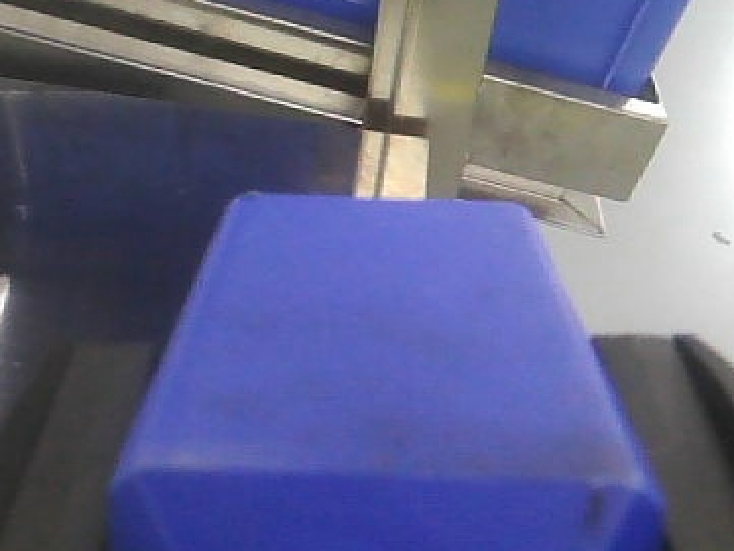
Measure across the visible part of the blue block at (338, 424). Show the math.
Physical span ≈ 4.2 cm
Edges: (137, 424), (627, 424)
Span in pixels = 627 - 137 = 490 px
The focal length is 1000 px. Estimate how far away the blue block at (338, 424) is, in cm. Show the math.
Depth = focal length * physical span / span in pixels = 1000 * 4.2 / 490 = 8.6 cm
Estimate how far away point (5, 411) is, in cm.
38.5
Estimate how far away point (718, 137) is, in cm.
202.8
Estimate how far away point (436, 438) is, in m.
0.085
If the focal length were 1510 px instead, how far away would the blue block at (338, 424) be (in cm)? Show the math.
Depth = focal length * physical span / span in pixels = 1510 * 4.2 / 490 = 12.9 cm
